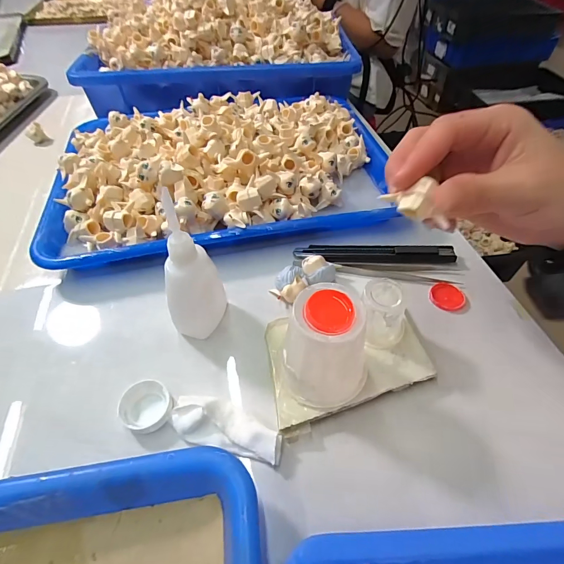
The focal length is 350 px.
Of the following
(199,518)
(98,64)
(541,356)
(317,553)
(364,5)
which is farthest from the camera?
(364,5)

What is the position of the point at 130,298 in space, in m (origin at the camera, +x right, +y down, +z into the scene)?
(-0.122, 0.013, 0.283)

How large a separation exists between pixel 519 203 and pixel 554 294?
0.076 metres

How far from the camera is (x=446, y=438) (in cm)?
20.7

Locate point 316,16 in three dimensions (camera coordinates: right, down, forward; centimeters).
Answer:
(4.7, -36.8, 48.7)

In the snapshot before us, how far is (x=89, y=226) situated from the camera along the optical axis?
0.983 ft

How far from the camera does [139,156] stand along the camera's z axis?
13.46 inches

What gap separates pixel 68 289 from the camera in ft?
0.951

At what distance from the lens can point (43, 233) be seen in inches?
11.63

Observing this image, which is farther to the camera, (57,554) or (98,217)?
(98,217)

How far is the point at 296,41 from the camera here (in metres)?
0.447

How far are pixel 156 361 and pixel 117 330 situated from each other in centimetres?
4.4

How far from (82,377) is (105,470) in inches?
3.40

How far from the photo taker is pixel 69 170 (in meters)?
0.341

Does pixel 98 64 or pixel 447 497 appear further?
pixel 98 64

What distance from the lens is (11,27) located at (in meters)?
0.713

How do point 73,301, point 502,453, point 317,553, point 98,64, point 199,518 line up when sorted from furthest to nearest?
point 98,64
point 73,301
point 502,453
point 199,518
point 317,553

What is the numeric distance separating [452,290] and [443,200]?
0.412ft

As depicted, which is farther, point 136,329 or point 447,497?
point 136,329

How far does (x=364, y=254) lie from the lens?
0.303 meters

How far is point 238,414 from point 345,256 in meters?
0.158

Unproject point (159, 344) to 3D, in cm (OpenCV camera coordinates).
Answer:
(-9.1, 4.6, 25.9)

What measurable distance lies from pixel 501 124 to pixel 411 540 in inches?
8.24
